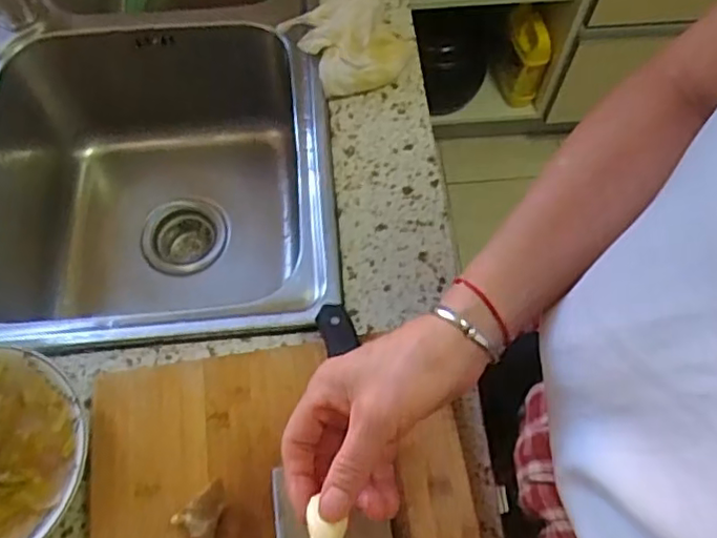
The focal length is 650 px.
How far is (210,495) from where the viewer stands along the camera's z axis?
0.50 meters

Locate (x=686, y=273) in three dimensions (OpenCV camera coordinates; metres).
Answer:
(0.127, 0.001, 0.252)

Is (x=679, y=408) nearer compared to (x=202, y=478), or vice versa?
(x=679, y=408)

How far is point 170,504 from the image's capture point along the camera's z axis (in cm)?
51.4

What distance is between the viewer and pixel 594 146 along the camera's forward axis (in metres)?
0.38

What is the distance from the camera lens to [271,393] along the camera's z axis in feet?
1.78

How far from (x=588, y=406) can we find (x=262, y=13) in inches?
23.58

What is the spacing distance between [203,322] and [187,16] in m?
0.38

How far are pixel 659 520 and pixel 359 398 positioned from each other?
152mm

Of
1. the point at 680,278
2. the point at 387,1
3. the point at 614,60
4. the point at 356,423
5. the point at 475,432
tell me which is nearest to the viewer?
the point at 680,278

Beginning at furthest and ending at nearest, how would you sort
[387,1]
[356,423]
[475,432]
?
1. [387,1]
2. [475,432]
3. [356,423]

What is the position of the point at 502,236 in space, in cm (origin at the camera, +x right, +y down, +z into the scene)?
(8.3, -1.9, 37.2)

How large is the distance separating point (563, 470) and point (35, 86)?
0.73 m

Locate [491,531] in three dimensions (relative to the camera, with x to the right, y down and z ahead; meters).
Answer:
(0.106, 0.206, 0.529)

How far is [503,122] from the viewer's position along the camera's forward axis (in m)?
1.53

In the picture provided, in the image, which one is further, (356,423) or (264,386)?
(264,386)

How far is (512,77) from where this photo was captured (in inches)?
53.37

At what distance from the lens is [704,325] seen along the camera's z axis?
0.25 meters

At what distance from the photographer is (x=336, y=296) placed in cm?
58.3

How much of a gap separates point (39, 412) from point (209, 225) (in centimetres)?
40.5

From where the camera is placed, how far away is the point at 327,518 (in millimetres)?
355

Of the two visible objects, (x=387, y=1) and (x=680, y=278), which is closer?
(x=680, y=278)

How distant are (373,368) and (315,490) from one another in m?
0.08
